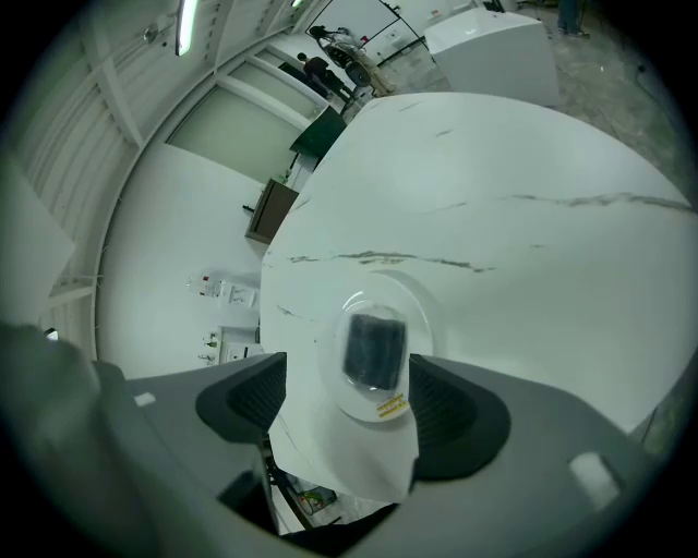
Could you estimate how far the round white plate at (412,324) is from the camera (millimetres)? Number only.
145
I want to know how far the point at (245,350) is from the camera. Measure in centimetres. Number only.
209
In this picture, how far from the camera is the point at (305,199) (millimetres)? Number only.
455
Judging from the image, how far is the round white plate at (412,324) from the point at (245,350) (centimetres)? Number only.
269
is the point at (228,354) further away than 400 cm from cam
No.
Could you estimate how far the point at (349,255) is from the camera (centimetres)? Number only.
24
